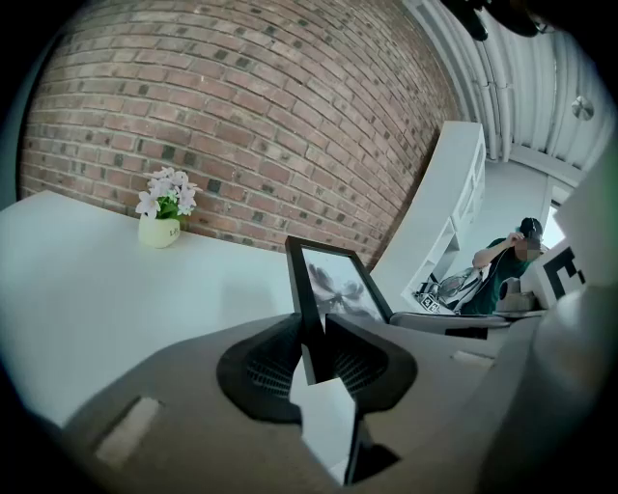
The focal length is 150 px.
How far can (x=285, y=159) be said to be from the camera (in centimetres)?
45.4

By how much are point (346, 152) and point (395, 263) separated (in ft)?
2.122

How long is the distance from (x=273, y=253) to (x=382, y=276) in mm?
658

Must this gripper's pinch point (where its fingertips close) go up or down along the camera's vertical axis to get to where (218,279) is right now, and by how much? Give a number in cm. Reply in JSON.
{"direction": "down", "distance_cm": 3.1}

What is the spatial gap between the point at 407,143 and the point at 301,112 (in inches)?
24.28

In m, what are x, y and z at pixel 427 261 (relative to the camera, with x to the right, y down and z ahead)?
(0.734, 0.111, 0.777)

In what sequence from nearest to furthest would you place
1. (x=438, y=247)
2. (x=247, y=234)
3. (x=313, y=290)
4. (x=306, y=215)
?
(x=313, y=290) < (x=247, y=234) < (x=306, y=215) < (x=438, y=247)

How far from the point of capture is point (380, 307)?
0.146 meters

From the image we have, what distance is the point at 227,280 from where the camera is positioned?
325 millimetres

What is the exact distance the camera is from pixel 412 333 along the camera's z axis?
0.064 meters

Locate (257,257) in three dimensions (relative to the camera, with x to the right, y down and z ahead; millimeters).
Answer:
(-184, 43, 480)

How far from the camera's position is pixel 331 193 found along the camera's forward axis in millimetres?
591

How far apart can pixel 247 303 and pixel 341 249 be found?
9.51 inches

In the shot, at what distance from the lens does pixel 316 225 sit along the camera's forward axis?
635mm

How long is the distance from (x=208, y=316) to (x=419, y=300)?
0.973 meters

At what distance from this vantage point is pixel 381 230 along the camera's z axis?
850mm

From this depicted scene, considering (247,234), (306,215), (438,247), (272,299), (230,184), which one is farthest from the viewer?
(438,247)

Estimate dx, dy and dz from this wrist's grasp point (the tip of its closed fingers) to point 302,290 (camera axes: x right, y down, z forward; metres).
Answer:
(-0.016, -0.011, 0.018)

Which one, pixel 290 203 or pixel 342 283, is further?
pixel 290 203

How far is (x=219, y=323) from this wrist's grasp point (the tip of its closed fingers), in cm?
22.6

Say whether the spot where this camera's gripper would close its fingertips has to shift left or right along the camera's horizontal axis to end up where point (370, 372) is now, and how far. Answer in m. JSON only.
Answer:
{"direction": "right", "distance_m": 0.024}

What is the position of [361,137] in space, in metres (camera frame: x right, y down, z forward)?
(0.212, -0.451, 0.514)

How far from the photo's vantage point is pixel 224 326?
0.725 feet

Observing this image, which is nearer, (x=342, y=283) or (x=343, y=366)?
(x=343, y=366)

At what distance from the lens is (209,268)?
12.78 inches

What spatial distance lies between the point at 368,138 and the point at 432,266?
0.851 m

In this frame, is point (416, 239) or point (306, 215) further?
point (416, 239)
